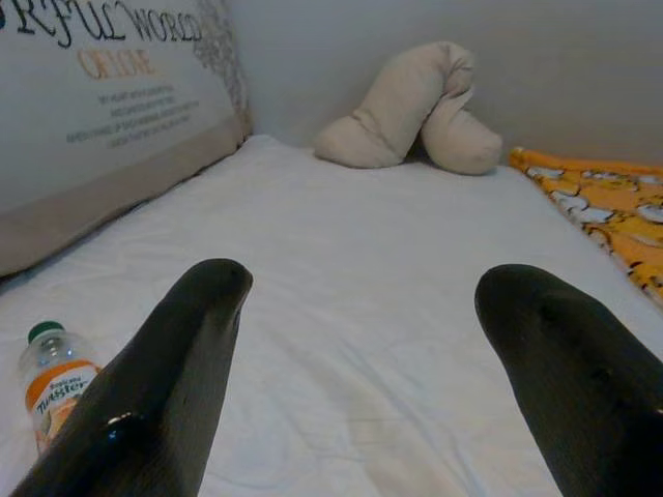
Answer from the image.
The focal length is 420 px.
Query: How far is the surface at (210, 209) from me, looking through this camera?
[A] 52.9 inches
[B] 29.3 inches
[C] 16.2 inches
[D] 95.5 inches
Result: [B]
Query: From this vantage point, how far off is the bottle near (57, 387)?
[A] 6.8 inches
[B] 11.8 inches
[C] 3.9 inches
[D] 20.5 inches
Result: [B]
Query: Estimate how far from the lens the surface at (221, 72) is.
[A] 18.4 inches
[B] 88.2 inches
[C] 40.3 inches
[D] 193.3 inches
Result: [C]
